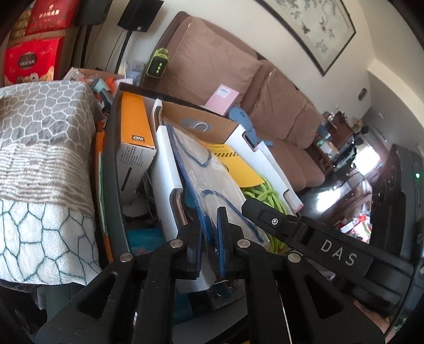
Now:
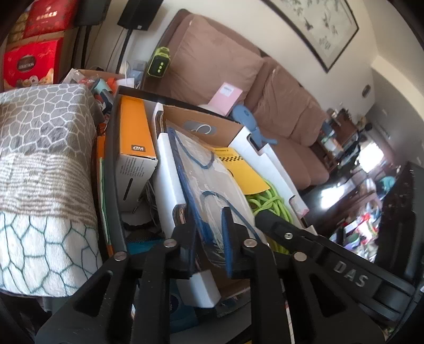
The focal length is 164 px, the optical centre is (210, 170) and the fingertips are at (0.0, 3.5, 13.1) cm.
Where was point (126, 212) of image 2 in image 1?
[123, 204]
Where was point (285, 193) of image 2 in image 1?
[279, 187]
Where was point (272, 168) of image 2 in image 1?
[267, 163]
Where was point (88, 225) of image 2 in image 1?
[86, 214]
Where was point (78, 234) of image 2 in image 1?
[76, 222]
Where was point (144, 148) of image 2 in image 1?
[144, 138]
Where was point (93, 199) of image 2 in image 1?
[91, 191]
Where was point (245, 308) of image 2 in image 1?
[241, 301]
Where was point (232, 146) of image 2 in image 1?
[228, 143]
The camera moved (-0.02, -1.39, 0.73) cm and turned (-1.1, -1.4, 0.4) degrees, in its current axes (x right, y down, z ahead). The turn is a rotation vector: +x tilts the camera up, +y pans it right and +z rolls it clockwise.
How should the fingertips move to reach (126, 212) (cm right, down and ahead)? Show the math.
Match in image 1: (123, 204)
Lens distortion: too large to triangulate
Estimated depth ≈ 20.1 cm
Right of the camera ≈ -11.7 cm
Down from the camera ≈ 5.8 cm
Offset = (right, down, depth) − fingertips = (-11.7, 5.8, 20.1) − (0.0, 3.5, 13.1) = (-11.7, 2.3, 7.0) cm
Would the fingertips close on that exact spot? no
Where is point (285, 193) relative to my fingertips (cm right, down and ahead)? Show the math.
Match in image 1: (279, 187)
Lens distortion: small
With the camera's turn undone = (279, 187) rotated by (1.1, 1.4, -0.4) degrees = (284, 183)
Parallax in y = 183 − 193 = -10 px
Pixels from centre = 183 − 170 = 13 px
Depth = (focal length × move down − pixels from centre × move ahead) ÷ parallax = (164 × (-1.39) − 13 × 0.73) ÷ (-10) = (-227.96 − 9.49) ÷ (-10) = -237.45 ÷ (-10) = 23.7 cm
Right of the camera ≈ 11.8 cm
Down from the camera ≈ 3.5 cm
Offset = (right, down, depth) − fingertips = (11.8, 3.5, 23.7) − (0.0, 3.5, 13.1) = (11.8, 0.0, 10.6) cm
Would the fingertips close on that exact spot? no
